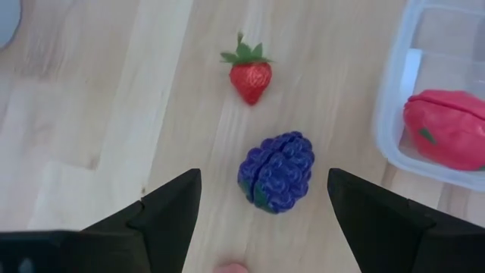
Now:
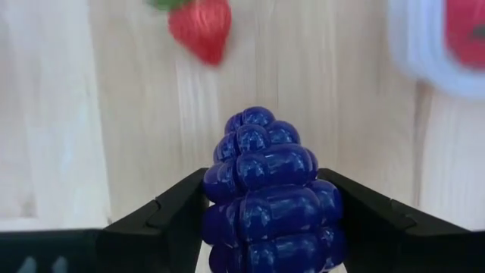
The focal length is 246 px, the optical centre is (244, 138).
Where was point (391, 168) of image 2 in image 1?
hidden
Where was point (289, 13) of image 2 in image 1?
[309, 85]
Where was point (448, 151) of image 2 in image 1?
hidden
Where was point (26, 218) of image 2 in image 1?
[89, 169]
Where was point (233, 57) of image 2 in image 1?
[264, 102]
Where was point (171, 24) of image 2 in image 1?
[232, 72]
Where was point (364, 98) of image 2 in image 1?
[347, 156]
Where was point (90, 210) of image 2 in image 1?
[133, 177]
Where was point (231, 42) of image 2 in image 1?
[266, 92]
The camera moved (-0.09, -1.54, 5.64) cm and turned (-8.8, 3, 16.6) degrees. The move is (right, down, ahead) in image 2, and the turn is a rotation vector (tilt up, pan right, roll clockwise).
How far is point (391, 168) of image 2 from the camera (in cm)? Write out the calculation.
Same point in image 1: hidden, so can't triangulate
Estimated depth: about 14.8 cm
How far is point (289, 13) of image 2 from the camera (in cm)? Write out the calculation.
Same point in image 1: (309, 85)
Lens distortion: small
With the camera's turn undone = (309, 85) rotated by (8.8, -3, -16.6) degrees = (274, 30)
Shift in y = 30 - 13 = 17 px
Pixels from centre = 30 - 138 = -108 px
Depth = (focal length * move down - pixels from centre * move ahead) / shift = (246 * (-1.54) - (-108) * 5.64) / 17 = (-378.84 - (-609.12)) / 17 = 230.28 / 17 = 13.5 cm
